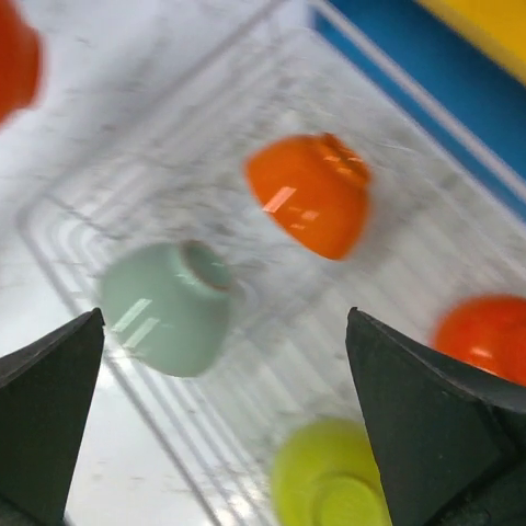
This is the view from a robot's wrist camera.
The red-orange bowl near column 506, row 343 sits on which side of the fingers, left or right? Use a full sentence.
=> With respect to the fingers, the red-orange bowl near column 506, row 343 is located on the right.
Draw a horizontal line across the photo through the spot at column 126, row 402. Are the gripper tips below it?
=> No.
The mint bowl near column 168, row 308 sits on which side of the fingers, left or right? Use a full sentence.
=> With respect to the fingers, the mint bowl near column 168, row 308 is located on the left.
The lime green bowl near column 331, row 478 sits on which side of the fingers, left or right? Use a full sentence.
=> With respect to the fingers, the lime green bowl near column 331, row 478 is located on the right.
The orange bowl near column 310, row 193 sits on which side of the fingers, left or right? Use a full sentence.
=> With respect to the fingers, the orange bowl near column 310, row 193 is located on the right.
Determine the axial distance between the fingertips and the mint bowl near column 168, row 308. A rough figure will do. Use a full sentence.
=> Along the gripper's pointing direction, the mint bowl near column 168, row 308 lies ahead of the fingertips by 4 inches.
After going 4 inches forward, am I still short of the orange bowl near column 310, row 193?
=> yes
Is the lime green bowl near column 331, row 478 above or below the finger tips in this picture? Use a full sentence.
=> The lime green bowl near column 331, row 478 appears below the finger tips in the picture.
